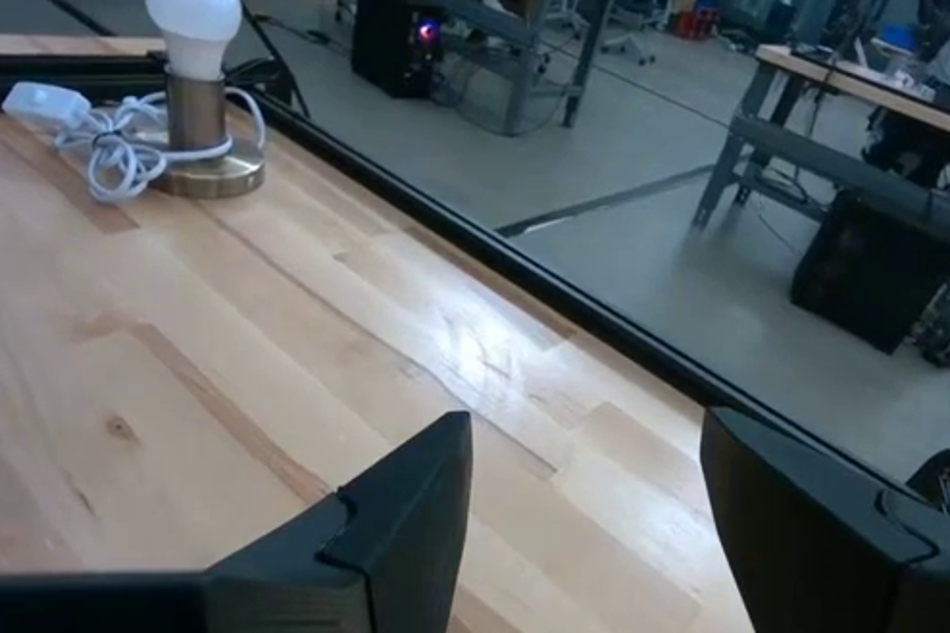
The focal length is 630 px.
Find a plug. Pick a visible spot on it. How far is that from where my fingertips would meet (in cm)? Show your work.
Where the fingertips would meet: at (602, 446), depth ≈ 10.9 cm
Plug: at (47, 104), depth ≈ 44.5 cm
Ahead = object depth - fingertip depth = 44.5 - 10.9 = 33.6 cm
Right of the fingertips ≈ -36.5 cm
Down from the fingertips ≈ -18.6 cm
Distance = sqrt(ahead^2 + right^2 + down^2) = sqrt(33.6^2 + (-36.5)^2 + (-18.6)^2) = 53.0 cm
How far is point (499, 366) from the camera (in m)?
0.40
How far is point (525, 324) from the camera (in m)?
0.45
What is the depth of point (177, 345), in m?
0.34
